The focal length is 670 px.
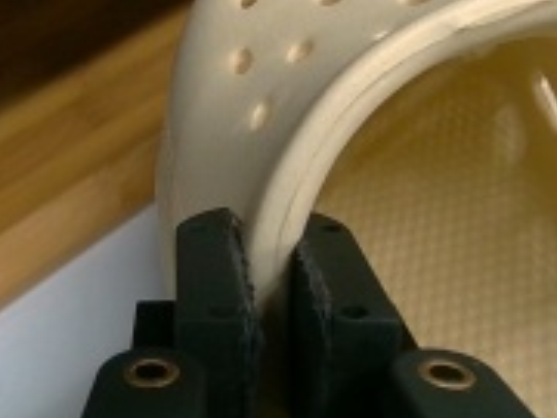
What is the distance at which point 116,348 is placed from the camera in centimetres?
21.4

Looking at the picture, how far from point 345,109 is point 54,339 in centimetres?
15.3

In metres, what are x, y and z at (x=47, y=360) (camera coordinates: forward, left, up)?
(0.209, 0.074, -0.049)

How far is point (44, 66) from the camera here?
28.1 cm

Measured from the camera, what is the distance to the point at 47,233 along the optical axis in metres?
0.228

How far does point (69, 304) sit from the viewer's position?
0.221 m

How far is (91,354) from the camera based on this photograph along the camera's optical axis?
212mm

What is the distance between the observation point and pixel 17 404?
199 millimetres

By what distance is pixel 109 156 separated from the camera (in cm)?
25.4

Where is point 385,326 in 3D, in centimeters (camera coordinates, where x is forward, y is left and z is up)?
(7.6, -1.2, -1.3)

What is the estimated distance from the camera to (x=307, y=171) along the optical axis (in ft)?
0.316

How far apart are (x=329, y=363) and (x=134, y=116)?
0.209m

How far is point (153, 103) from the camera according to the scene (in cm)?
27.2

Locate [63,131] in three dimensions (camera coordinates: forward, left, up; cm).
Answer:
(25.9, 8.6, 3.1)

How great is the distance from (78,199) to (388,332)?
0.598 ft
